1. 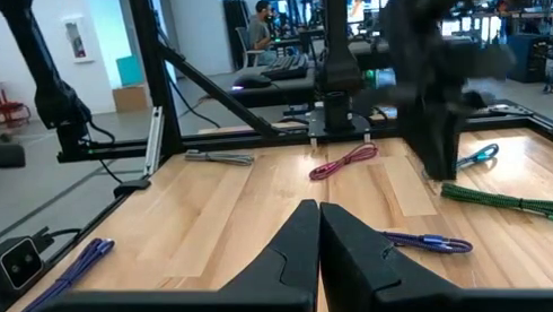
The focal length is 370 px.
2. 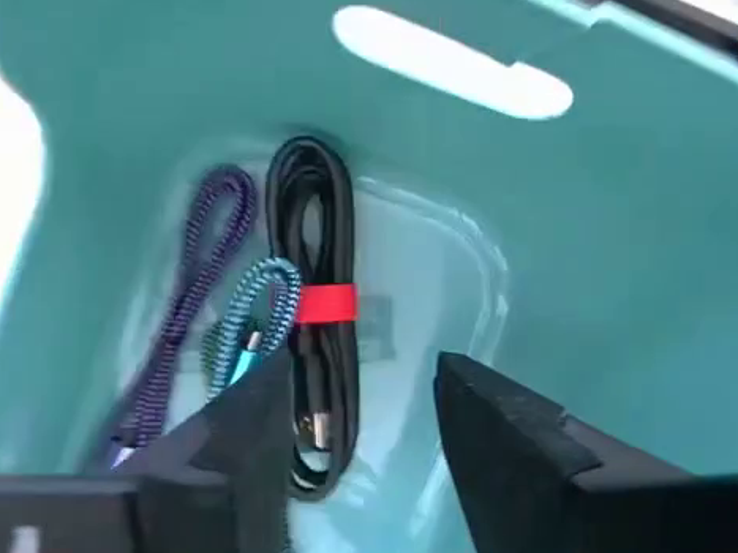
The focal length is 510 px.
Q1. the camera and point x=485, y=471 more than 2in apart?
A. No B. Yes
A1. B.

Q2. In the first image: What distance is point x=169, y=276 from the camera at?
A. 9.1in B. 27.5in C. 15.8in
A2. C.

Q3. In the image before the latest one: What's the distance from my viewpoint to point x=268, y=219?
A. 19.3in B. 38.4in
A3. A.

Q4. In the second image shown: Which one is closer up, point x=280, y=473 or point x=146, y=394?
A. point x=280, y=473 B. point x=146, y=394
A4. A.

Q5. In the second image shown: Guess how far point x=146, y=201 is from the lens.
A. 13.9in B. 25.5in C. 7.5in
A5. C.

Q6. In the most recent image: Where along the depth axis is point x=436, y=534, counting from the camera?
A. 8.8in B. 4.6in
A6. A.

